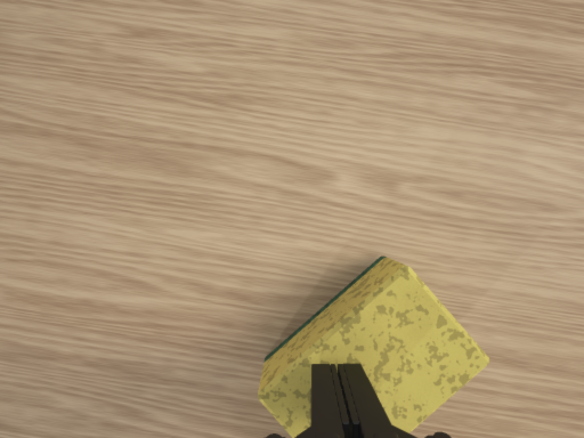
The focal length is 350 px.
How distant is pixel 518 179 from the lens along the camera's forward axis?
0.19 metres

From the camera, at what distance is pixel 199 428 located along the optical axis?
186 millimetres

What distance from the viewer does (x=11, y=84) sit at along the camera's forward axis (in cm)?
18.5

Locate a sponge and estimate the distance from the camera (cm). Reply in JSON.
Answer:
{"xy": [380, 339], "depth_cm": 14.6}

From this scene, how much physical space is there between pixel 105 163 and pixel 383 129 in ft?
0.49

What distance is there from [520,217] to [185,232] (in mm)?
180

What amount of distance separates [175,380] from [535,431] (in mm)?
197

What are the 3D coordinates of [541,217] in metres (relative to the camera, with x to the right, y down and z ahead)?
(0.134, -0.001, 0.186)

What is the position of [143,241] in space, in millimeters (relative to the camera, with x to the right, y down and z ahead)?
(-80, 12, 185)

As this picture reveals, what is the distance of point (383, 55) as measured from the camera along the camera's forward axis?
185mm

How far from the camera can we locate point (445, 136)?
18.5 centimetres

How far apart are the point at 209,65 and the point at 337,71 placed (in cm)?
6.8

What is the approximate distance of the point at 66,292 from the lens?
18.6 centimetres

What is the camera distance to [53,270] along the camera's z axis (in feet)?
0.61

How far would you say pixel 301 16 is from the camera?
18.5cm
